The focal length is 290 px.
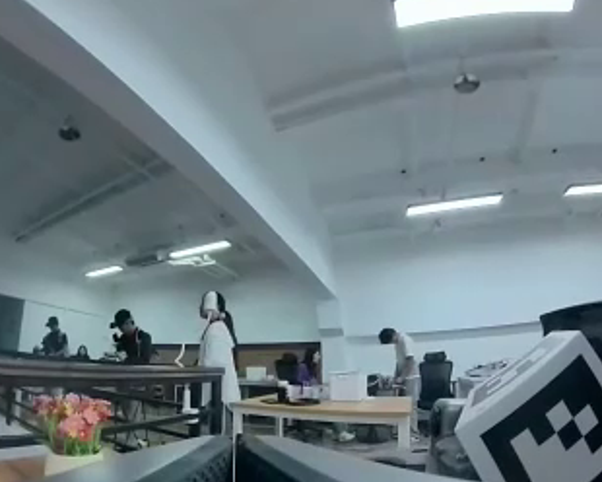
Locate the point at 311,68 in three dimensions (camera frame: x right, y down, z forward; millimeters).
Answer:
(159, -1772, 2940)

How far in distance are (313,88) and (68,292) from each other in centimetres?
638.3

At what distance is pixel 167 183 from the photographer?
4.07 metres

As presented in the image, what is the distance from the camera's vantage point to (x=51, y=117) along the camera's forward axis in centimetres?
262.0

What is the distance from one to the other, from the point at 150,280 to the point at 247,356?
2.92 metres

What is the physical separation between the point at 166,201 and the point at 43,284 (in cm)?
368.6

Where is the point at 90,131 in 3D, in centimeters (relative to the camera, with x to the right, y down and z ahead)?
(-245.6, -145.0, 296.1)

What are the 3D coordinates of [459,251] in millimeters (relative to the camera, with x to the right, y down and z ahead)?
(2773, 121, 5052)

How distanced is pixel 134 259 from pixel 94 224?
1.08 meters

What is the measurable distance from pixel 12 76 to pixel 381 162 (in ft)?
14.85

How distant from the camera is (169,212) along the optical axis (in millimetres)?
4741

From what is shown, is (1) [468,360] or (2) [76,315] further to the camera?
(2) [76,315]

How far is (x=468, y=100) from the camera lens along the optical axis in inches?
126.39

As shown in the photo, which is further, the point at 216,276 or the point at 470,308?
the point at 216,276

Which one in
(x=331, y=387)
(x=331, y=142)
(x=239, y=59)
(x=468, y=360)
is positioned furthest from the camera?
(x=468, y=360)

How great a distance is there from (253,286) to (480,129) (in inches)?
177.52

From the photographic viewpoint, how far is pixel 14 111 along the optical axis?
2355 mm

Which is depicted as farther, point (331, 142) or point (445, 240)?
point (445, 240)

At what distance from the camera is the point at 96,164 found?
11.470 feet

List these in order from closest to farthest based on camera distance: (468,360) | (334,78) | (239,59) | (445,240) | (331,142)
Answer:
(239,59) < (334,78) < (331,142) < (468,360) < (445,240)

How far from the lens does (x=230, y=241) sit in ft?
16.06

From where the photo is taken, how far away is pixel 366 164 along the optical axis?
4.21m

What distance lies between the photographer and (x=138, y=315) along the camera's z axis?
19.249 feet
